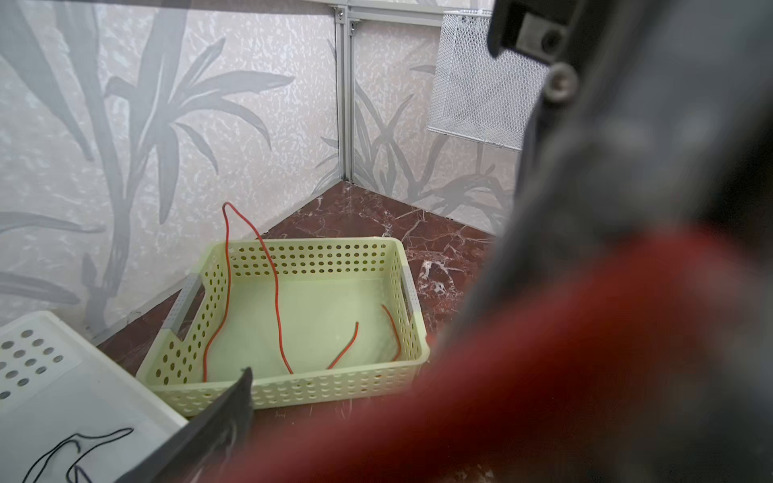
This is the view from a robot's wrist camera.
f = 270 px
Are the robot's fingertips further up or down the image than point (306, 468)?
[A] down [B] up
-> B
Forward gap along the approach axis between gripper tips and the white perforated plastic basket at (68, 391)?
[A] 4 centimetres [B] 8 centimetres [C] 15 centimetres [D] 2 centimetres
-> C
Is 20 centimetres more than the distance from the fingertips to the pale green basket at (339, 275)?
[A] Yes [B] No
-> B
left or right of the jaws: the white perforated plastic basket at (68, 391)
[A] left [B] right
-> A
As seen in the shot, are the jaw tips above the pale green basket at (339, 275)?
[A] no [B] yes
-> A
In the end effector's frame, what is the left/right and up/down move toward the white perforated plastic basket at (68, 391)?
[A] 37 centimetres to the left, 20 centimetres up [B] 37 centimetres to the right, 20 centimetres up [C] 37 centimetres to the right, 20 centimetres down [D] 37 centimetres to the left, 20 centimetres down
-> D
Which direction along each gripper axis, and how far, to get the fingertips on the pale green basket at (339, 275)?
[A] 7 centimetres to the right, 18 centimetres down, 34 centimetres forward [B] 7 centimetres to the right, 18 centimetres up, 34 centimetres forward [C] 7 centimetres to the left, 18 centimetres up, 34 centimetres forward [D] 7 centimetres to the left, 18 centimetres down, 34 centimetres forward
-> D
